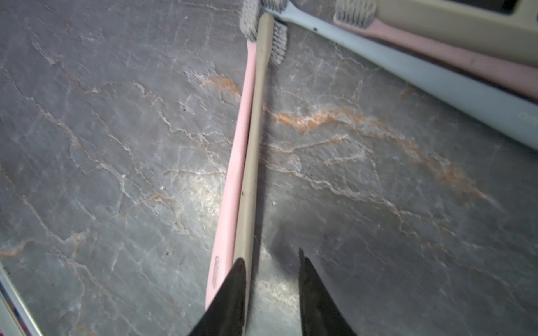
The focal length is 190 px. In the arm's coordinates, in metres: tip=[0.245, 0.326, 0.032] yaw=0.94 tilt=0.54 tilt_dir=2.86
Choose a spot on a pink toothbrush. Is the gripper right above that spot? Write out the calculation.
Pink toothbrush: pixel (225, 237)
Where the gripper would land: (278, 253)
Gap right in the picture ≈ -0.032 m
Gap up in the picture ≈ 0.009 m
Picture right, in the arm's axes = (cos(yaw), sin(yaw)) = (cos(0.94), sin(0.94)) = (0.590, 0.808)
Picture up, in the arm's axes = (-sin(yaw), cos(yaw)) = (-0.808, 0.590)
Move = gap right · picture right + gap up · picture up = -0.032 · (0.590, 0.808) + 0.009 · (-0.808, 0.590) = (-0.026, -0.021) m
New position = tip + move = (0.245, 0.326) + (-0.026, -0.021) = (0.219, 0.305) m
Length of the move = √((-0.026)² + (-0.021)²) = 0.033 m
Lined up (within 0.02 m)? 0.033 ≥ 0.02, so no
